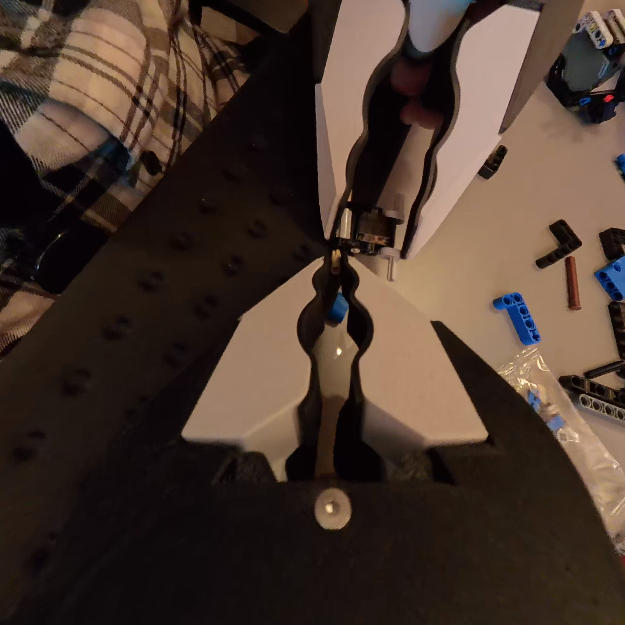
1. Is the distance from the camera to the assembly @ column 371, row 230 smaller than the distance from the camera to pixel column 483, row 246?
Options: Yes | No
Yes
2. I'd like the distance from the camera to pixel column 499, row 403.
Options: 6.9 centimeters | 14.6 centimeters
6.9 centimeters
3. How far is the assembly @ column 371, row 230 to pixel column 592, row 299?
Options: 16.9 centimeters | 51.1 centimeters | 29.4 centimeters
16.9 centimeters
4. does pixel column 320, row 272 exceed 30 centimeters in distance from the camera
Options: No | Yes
No
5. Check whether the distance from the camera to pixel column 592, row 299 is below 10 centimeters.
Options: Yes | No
No
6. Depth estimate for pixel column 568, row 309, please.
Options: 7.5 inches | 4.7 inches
7.5 inches
